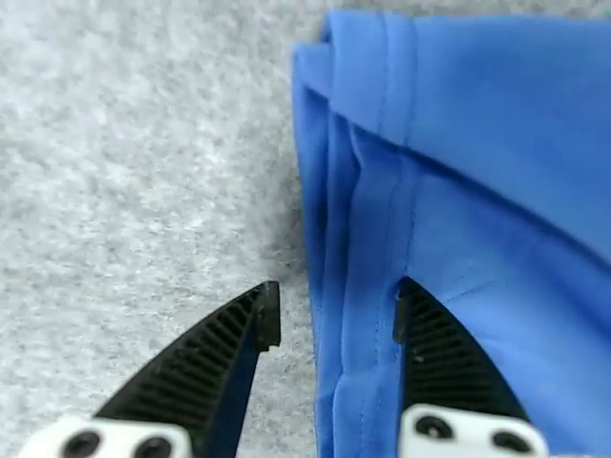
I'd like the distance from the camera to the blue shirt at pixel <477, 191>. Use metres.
0.110

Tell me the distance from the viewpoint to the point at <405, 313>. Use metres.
0.112

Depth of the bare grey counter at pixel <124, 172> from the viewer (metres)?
0.111

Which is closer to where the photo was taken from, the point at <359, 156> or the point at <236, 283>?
point at <359, 156>

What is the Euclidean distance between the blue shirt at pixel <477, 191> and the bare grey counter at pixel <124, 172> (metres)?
0.090

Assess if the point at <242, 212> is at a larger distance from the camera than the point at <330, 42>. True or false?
True.

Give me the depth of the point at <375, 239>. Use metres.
0.114

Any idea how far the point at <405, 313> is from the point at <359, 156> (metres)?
0.042

